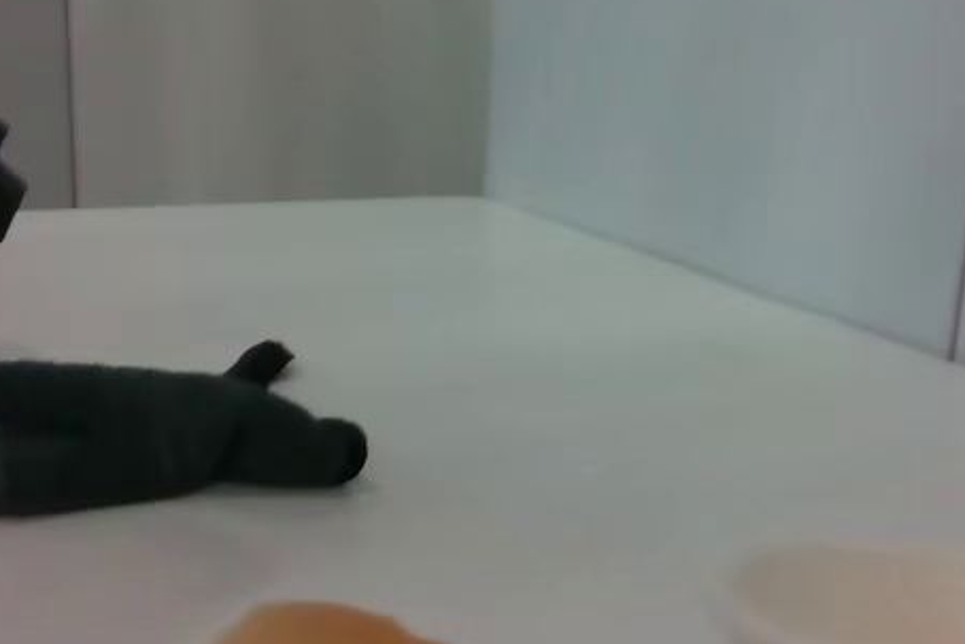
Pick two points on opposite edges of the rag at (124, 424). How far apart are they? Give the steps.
True span ≈ 4.2 cm
Endpoints: (123, 367), (127, 505)
Span in the image = √((127 − 123)² + (505 − 367)²) = 138 px
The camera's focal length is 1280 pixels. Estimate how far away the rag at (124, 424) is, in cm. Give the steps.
Depth = focal length × true span / span in the image = 1280 × 4.2 / 138 = 39.0 cm
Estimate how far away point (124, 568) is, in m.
0.339
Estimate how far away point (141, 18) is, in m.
1.589
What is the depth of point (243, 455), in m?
0.373
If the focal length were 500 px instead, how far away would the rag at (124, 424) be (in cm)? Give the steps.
Depth = focal length × true span / span in the image = 500 × 4.2 / 138 = 15.2 cm
